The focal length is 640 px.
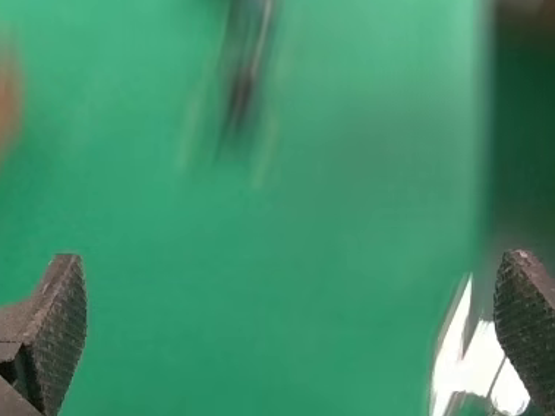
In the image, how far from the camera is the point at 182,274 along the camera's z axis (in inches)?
14.42

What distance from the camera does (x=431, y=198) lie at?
40.1cm

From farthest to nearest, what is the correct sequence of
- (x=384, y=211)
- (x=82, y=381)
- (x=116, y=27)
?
(x=116, y=27) → (x=384, y=211) → (x=82, y=381)

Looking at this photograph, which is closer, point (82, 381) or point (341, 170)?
point (82, 381)

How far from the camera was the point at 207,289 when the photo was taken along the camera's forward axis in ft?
1.187

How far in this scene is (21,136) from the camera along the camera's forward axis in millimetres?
412

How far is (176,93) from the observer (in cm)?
43.7

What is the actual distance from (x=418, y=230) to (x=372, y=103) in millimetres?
101

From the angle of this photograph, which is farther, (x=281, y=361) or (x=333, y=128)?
(x=333, y=128)

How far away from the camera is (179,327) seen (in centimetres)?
34.9

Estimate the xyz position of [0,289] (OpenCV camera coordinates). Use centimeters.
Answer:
(-15.8, 4.6, 35.5)

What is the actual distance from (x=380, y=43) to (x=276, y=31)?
0.248 feet

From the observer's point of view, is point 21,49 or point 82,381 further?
point 21,49

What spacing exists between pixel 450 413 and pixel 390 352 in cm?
4.4

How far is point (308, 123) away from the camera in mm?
428

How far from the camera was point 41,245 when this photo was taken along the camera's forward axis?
0.371 metres

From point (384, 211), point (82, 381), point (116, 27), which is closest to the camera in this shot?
point (82, 381)

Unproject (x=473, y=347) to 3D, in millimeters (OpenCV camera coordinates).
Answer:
(107, 77, 350)

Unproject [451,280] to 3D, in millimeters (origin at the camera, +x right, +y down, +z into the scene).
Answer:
(100, 42, 371)

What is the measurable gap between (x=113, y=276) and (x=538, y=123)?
1509mm

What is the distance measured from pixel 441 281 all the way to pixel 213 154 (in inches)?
6.36

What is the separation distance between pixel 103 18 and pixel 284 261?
23.7cm

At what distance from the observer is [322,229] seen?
0.386m
